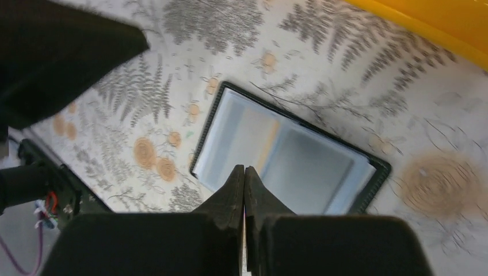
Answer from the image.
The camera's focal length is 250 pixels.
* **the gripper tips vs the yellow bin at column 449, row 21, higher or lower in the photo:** lower
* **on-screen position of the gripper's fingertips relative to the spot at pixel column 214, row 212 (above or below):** above
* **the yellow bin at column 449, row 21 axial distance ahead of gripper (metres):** 0.07
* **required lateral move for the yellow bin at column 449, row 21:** right
